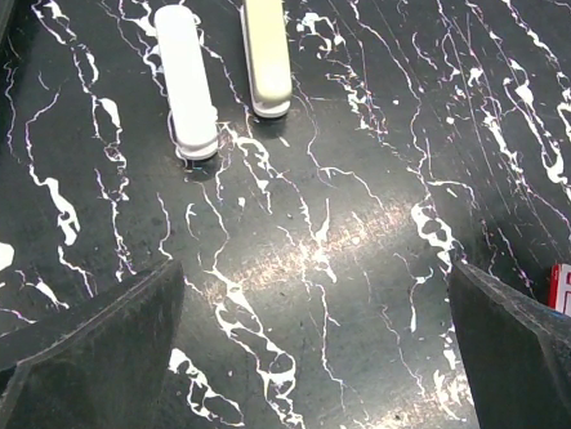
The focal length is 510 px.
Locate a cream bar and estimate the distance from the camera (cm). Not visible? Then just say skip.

column 264, row 57, 37 centimeters

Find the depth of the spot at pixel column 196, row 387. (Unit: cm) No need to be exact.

About 34 centimeters.

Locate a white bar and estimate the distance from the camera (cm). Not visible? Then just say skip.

column 186, row 80, 36 centimeters

